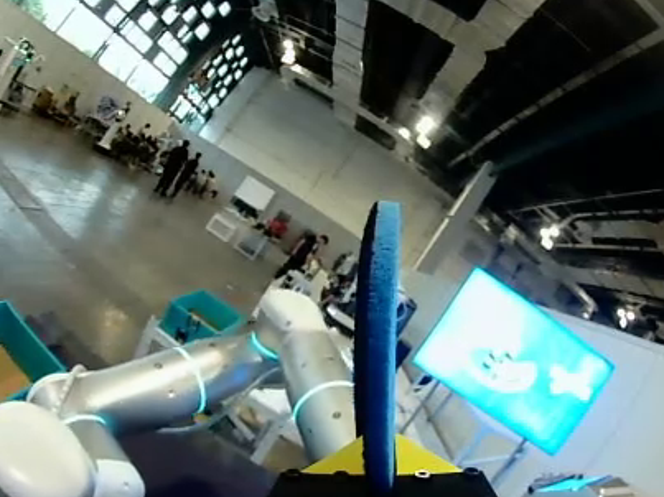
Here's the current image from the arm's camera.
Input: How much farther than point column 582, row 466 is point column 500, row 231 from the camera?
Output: 6.1 m.
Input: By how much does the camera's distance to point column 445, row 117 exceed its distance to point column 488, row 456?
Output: 4.7 m.
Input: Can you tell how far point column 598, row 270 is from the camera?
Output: 6.5 m.
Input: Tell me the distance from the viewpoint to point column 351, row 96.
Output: 8.7 m.
